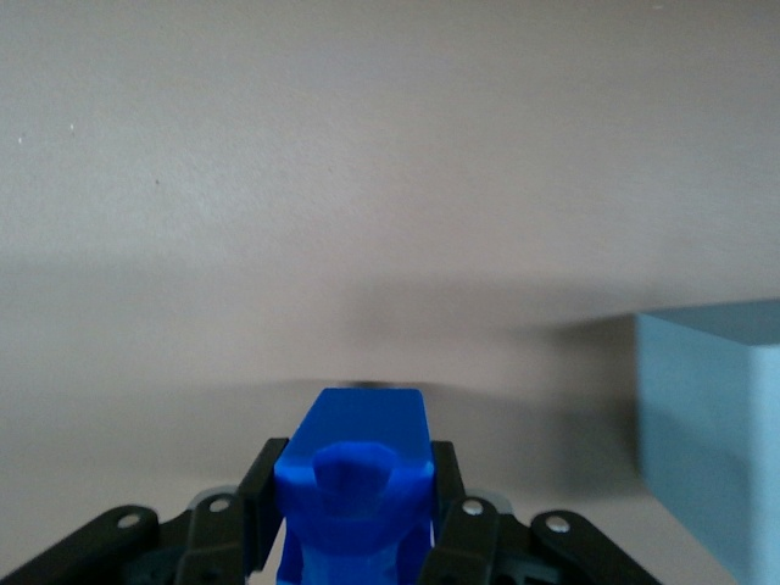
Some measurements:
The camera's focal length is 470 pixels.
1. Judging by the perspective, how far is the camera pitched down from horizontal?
84°
